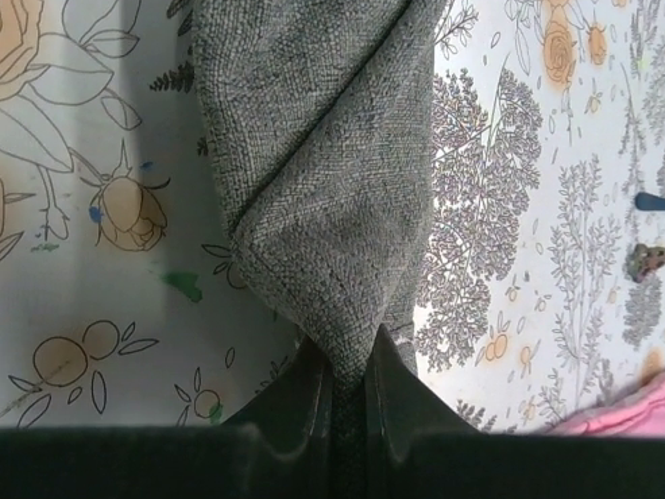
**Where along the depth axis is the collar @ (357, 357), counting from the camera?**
I can't see the collar here.

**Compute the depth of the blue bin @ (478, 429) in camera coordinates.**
I'd need a view that shows the blue bin, and this one doesn't.

**Please give distance of the spot at pixel (64, 296) from the spot at pixel (34, 401).**
The 3D distance between the spot at pixel (64, 296) and the spot at pixel (34, 401) comes to 2.6 centimetres.

**need distance the spot at pixel (391, 254) to the spot at pixel (57, 385)**
The direct distance between the spot at pixel (391, 254) and the spot at pixel (57, 385) works out to 8.7 centimetres.

